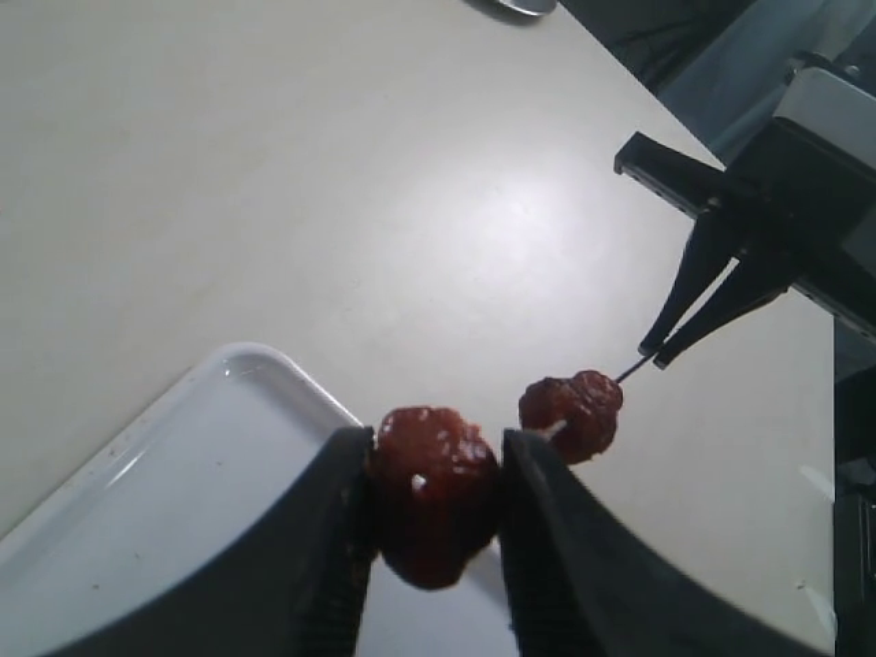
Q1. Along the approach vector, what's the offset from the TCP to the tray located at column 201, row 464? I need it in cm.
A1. 16.4 cm.

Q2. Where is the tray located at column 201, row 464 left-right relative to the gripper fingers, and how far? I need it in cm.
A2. Left: 10.9 cm.

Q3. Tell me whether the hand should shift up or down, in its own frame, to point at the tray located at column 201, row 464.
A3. Down.

